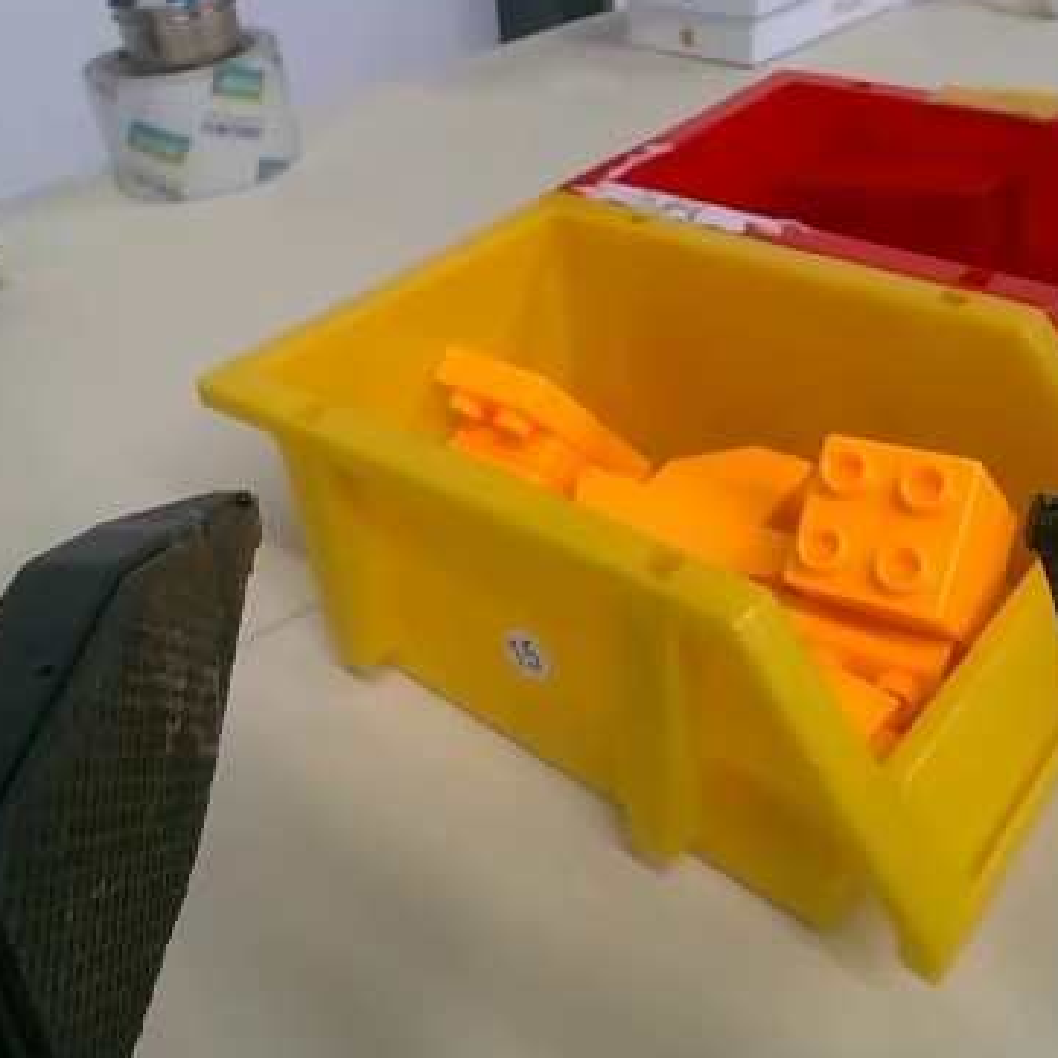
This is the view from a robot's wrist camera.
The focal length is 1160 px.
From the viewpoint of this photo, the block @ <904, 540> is 21.1 cm away.
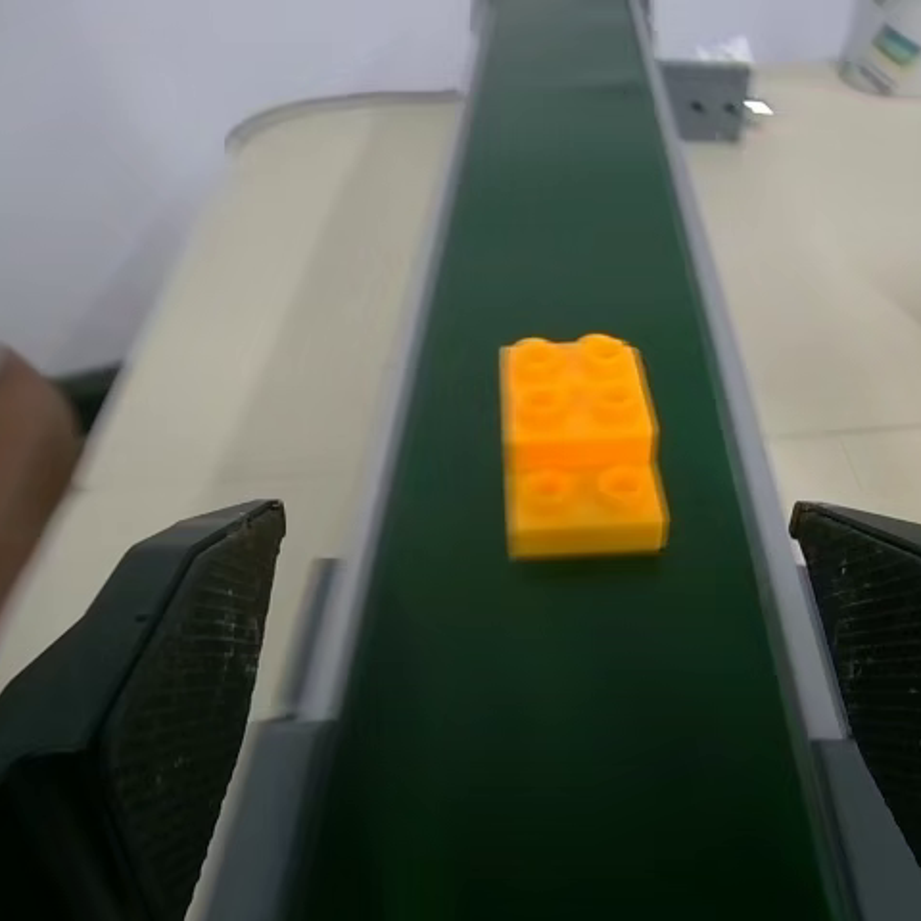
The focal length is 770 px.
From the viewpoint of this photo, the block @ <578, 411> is 14.2 cm away.
